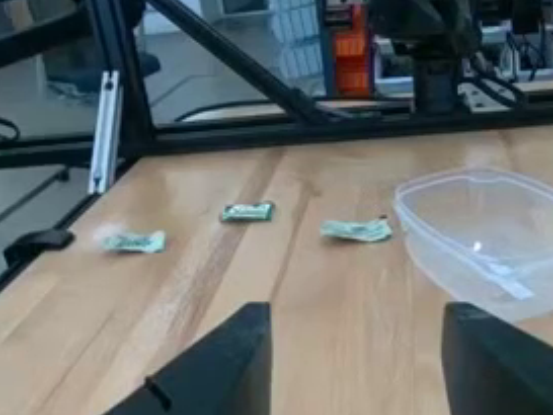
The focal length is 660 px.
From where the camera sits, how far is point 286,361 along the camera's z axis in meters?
0.384

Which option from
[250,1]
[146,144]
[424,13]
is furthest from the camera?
[250,1]

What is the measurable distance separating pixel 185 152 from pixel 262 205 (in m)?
0.226

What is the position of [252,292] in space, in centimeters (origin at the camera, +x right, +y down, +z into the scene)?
(-1.7, 6.1, 46.5)

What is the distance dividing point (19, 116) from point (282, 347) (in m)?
0.690

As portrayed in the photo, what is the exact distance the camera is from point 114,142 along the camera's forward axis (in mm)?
742

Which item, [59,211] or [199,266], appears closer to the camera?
[199,266]

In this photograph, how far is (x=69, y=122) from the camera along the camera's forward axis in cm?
95.1

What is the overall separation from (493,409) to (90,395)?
1.109 ft

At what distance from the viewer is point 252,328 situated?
3.60 inches

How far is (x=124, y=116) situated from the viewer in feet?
2.539

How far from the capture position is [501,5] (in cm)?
61.1

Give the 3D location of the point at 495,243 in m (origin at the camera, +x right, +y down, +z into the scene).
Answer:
(0.160, 0.027, 0.475)

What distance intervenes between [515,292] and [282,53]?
2396 mm

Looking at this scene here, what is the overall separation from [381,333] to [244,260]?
0.151 meters

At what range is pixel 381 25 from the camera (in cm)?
58.1

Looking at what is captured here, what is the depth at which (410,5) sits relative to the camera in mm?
560

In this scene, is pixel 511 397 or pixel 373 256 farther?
pixel 373 256

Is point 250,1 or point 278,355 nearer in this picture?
point 278,355

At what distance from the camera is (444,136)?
0.714 metres

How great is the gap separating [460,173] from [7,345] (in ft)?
1.138

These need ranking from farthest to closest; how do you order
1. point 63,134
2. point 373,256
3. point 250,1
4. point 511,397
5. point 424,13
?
point 250,1, point 63,134, point 424,13, point 373,256, point 511,397

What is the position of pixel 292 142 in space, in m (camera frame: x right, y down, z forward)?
(0.019, -0.074, 0.758)
